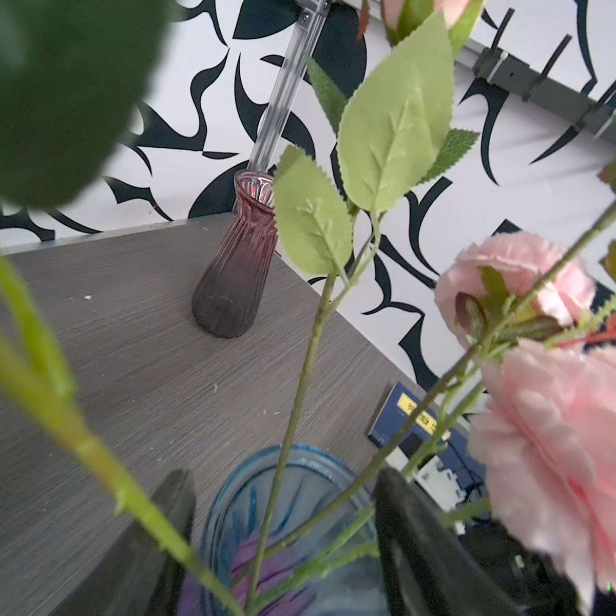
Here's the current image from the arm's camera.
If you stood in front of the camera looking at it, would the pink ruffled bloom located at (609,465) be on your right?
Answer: no
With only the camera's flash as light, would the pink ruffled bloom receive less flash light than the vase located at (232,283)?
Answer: no
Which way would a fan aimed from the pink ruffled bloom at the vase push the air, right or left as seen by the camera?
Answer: left
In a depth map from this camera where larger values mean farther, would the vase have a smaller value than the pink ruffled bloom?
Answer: no
